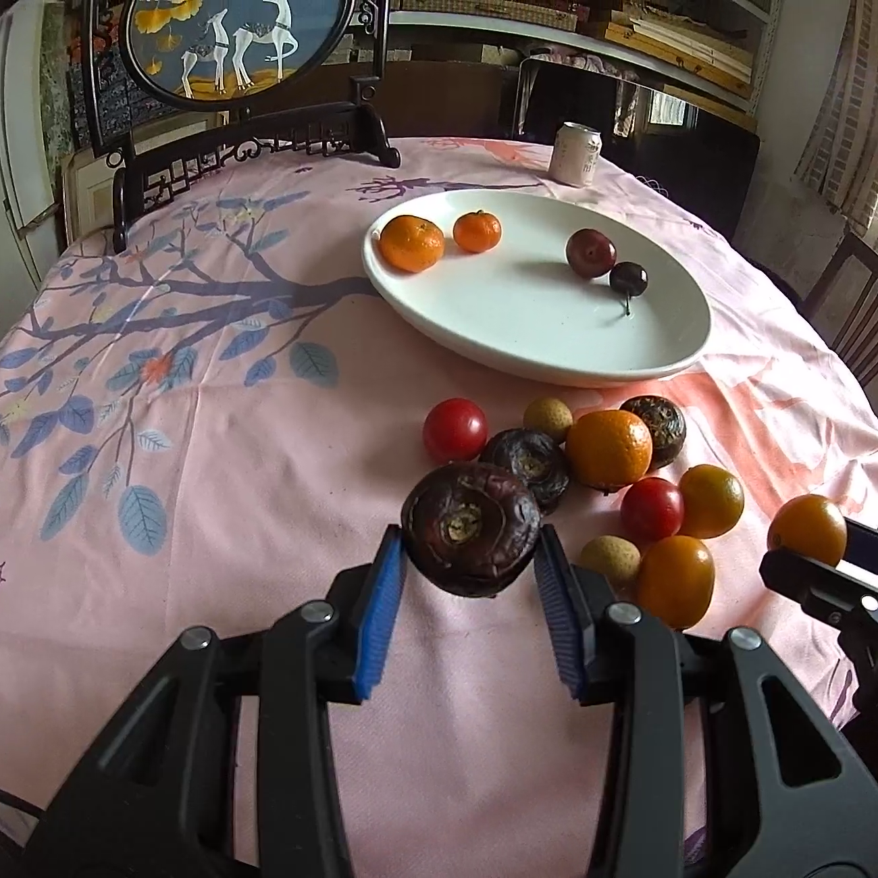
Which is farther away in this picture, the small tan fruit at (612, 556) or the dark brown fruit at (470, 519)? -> the small tan fruit
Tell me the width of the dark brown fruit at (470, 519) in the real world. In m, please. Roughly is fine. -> about 0.04 m
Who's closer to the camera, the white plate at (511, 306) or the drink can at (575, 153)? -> the white plate
